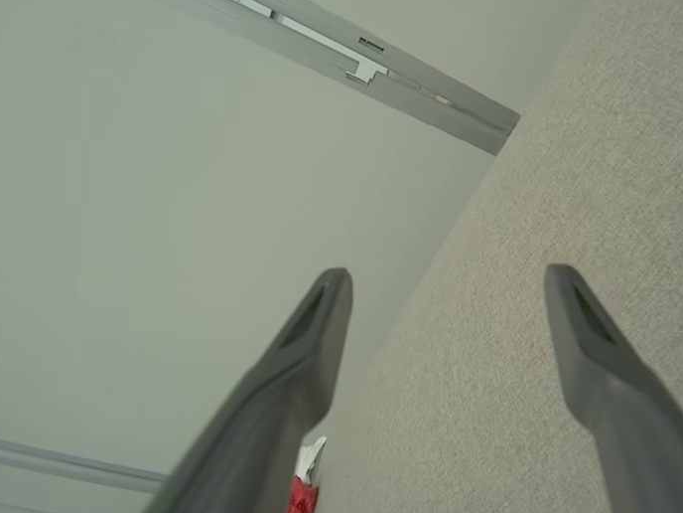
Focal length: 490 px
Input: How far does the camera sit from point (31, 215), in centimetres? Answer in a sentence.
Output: Point (31, 215) appears at a camera distance of 79.8 cm.
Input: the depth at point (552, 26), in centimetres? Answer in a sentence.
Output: From where the picture was taken, point (552, 26) is about 62.6 cm away.
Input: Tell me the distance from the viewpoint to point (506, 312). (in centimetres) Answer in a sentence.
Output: Relative to the camera, point (506, 312) sits at a depth of 29.1 cm.
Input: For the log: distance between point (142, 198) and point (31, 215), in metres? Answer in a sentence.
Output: From point (142, 198) to point (31, 215) it is 0.163 m.
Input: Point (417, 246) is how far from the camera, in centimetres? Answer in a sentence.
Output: The distance between the lens and point (417, 246) is 81.6 cm.
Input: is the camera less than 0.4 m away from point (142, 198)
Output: nope
